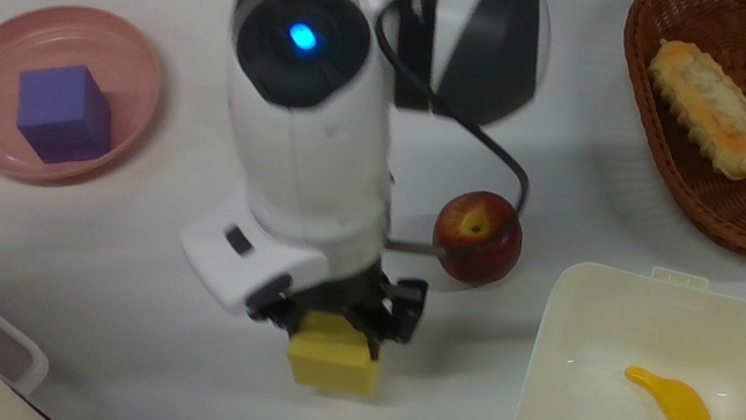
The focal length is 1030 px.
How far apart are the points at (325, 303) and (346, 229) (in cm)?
9.9
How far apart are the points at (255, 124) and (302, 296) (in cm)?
18.2
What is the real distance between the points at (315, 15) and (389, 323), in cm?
31.0
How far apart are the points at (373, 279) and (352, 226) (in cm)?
9.6
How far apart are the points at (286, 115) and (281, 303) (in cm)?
29.2
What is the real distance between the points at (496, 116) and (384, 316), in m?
0.225
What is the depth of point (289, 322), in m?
0.786
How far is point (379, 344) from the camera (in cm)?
81.6
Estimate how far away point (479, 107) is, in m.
0.617
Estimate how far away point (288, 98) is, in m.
0.518
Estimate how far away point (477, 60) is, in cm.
59.6
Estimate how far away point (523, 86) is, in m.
0.617
